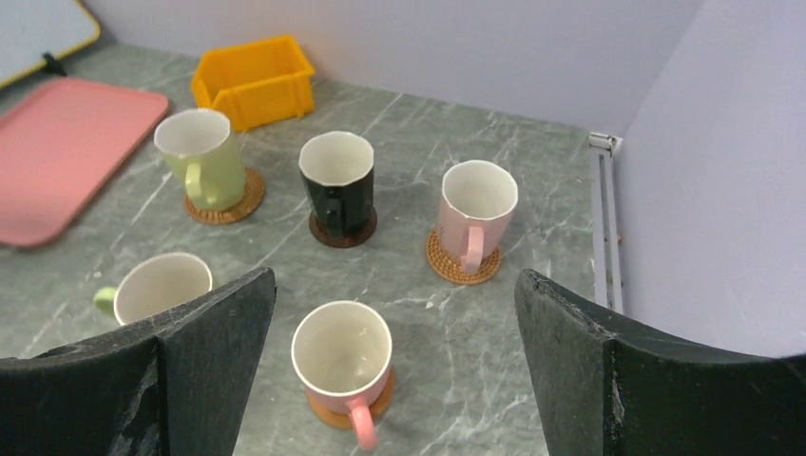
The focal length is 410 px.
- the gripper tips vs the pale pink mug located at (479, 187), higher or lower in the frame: lower
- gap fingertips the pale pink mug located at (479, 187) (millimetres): 339
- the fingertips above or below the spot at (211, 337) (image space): above
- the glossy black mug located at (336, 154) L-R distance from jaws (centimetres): left by 8.2
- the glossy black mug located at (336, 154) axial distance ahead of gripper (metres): 0.293
